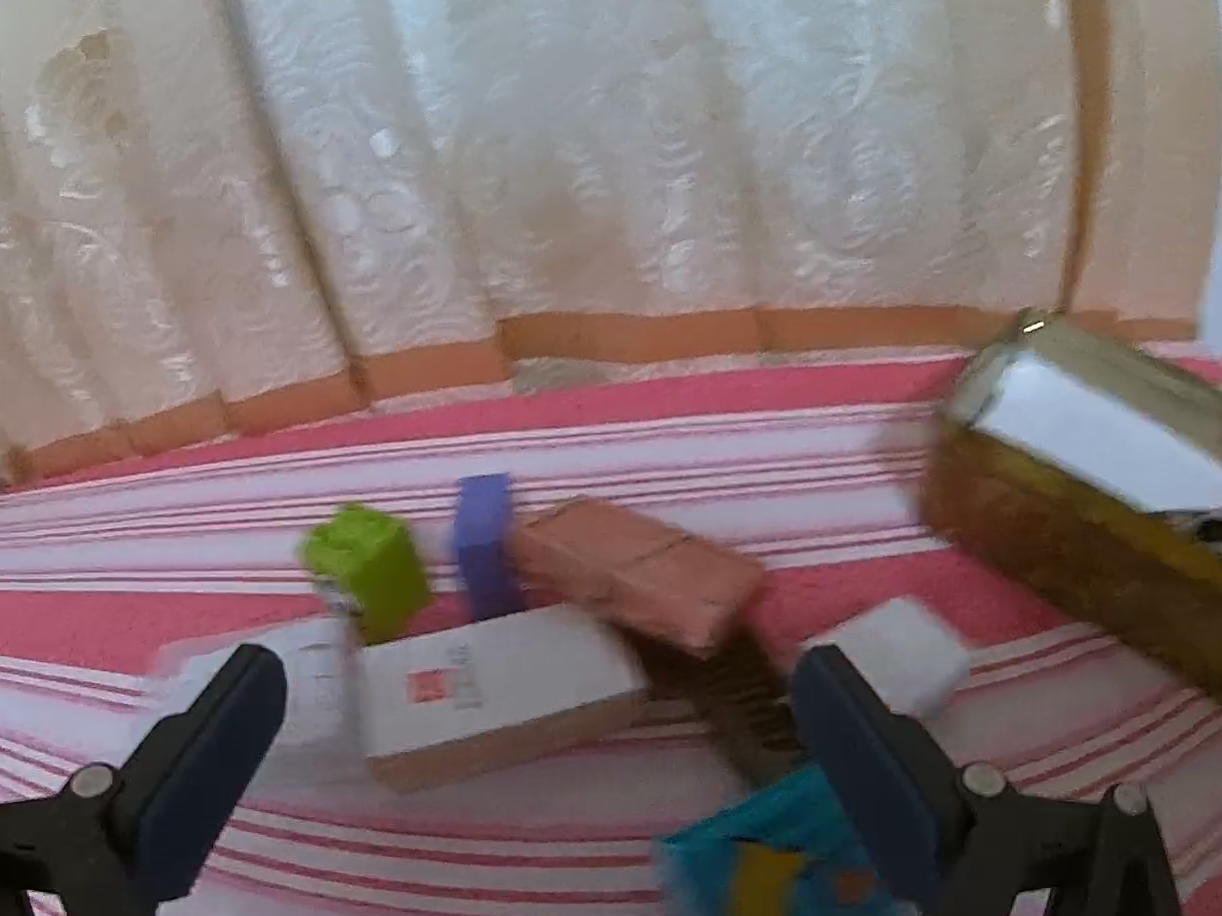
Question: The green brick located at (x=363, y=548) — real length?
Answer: I'd say 4.6 centimetres.

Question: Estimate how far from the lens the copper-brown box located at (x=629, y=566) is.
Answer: 17.5 centimetres or so.

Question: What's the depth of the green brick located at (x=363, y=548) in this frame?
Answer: Roughly 20.4 centimetres.

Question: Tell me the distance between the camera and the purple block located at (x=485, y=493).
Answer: I'd say 21.9 centimetres.

